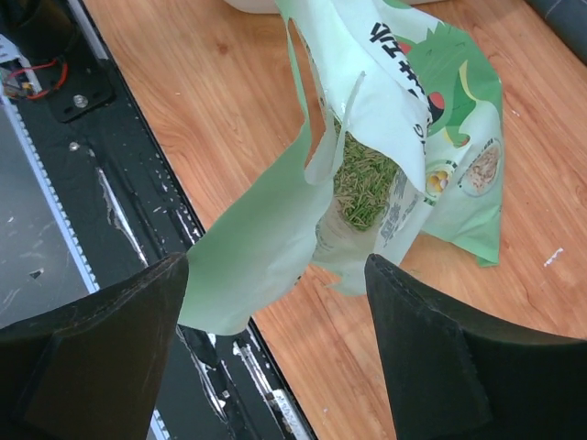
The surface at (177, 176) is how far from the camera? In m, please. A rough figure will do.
0.38 metres
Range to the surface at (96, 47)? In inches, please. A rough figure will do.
16 inches
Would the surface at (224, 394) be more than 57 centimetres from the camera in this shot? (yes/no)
no
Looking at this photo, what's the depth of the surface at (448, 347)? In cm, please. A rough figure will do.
7 centimetres
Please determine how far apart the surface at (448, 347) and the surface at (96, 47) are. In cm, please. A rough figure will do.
48 centimetres
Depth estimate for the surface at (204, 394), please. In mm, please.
344 millimetres
